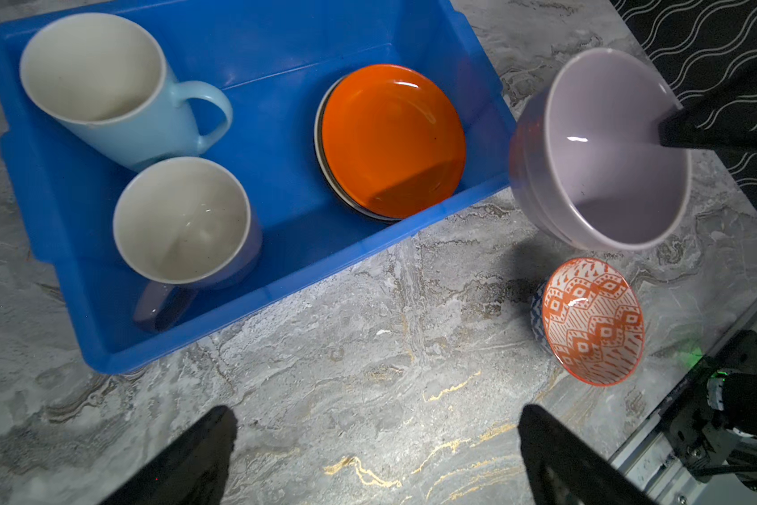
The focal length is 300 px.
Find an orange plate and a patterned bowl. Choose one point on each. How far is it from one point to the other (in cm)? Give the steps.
Orange plate: pixel (391, 127), depth ≈ 32.3 cm
Patterned bowl: pixel (587, 313), depth ≈ 34.4 cm
Difference across the image ≈ 29.7 cm
Depth difference = 34.4 − 32.3 = 2.1 cm
Straight-line distance = √(difference across the image² + depth difference²) = √(29.7² + 2.1²) = 29.8 cm
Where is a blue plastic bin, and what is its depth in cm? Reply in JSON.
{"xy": [271, 51], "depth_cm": 31.4}
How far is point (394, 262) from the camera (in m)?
0.33
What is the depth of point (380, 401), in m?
0.30
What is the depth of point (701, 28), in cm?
45.9
